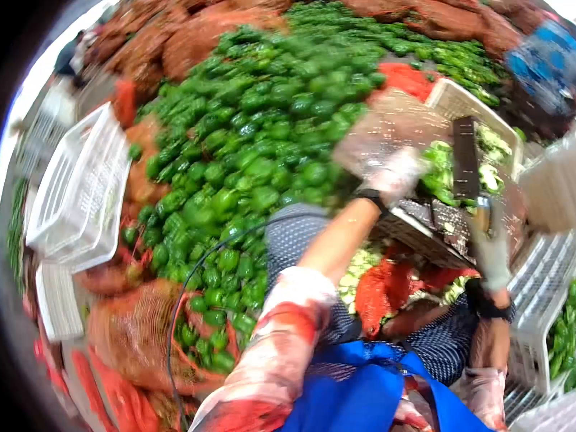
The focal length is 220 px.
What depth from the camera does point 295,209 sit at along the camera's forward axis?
34.9 centimetres

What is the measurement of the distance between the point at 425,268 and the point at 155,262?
0.994m

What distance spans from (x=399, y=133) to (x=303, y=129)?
395mm

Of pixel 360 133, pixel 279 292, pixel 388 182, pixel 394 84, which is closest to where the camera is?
pixel 279 292

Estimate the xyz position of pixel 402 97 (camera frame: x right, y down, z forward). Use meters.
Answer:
(0.287, -0.323, 0.469)

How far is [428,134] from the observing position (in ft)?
1.421

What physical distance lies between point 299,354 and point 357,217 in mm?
201

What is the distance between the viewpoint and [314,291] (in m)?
0.256

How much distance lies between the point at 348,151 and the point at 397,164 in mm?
152

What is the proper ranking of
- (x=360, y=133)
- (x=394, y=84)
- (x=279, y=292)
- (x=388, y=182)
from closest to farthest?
(x=279, y=292), (x=388, y=182), (x=360, y=133), (x=394, y=84)

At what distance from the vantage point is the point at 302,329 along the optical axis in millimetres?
207

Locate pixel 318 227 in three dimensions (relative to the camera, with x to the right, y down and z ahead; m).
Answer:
(0.046, 0.017, 0.331)

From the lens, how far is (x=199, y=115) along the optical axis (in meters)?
0.720

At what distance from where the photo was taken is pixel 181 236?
0.728 meters

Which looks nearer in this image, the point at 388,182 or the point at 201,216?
the point at 388,182

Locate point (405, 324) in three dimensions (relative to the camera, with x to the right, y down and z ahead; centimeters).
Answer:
(36.1, 35.1, 57.3)

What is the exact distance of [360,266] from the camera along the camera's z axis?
26.31 inches

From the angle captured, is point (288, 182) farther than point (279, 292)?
Yes

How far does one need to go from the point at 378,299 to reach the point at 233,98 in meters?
0.853

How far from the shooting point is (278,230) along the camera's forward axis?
1.100 feet

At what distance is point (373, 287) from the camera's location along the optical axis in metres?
0.618

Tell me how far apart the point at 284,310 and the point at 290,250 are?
4.46 inches
